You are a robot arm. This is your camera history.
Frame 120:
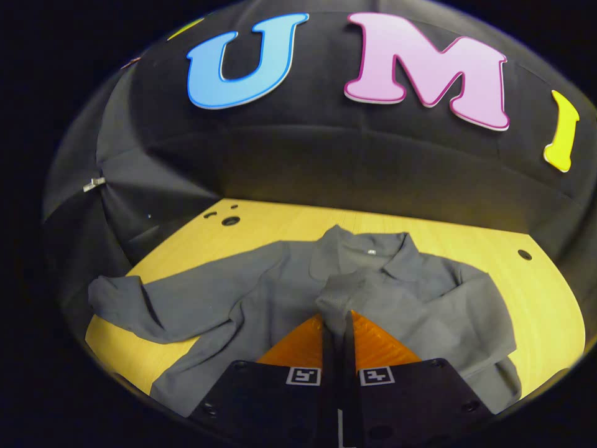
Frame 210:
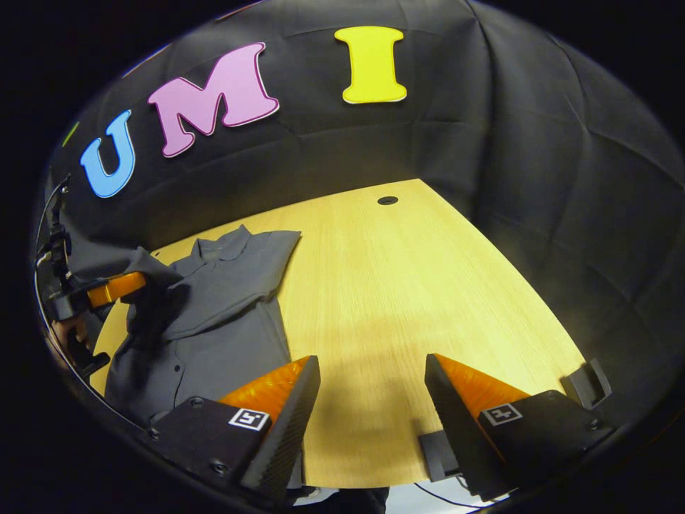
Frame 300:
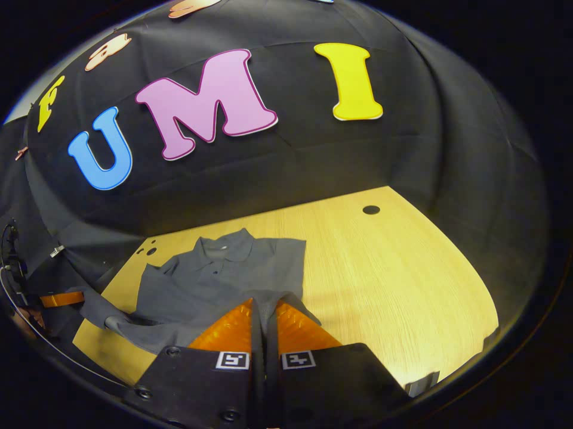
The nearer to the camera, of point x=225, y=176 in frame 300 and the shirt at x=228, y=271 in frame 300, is the shirt at x=228, y=271 in frame 300.
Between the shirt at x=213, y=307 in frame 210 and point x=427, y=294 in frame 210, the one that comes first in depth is point x=427, y=294 in frame 210.
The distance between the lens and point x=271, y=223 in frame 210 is 61.6 centimetres.
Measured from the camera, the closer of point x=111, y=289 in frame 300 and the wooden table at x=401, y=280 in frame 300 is the wooden table at x=401, y=280 in frame 300.
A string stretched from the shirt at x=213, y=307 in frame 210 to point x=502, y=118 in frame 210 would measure 85.2 centimetres.
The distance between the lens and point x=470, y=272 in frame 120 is 26.1 centimetres.
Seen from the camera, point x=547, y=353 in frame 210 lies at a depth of 16.3 centimetres.
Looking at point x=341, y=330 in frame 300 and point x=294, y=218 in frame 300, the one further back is point x=294, y=218 in frame 300.
